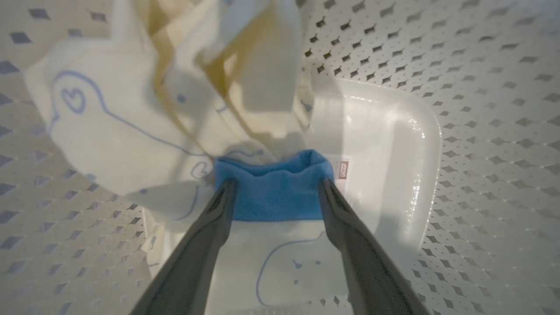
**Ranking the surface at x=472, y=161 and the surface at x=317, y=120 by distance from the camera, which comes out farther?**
surface at x=317, y=120

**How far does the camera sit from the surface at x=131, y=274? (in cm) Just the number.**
16.4

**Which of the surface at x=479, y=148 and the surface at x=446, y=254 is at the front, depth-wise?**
surface at x=479, y=148

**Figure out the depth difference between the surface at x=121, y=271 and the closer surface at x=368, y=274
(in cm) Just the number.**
9.6

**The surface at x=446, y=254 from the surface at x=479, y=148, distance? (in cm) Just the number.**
8.0

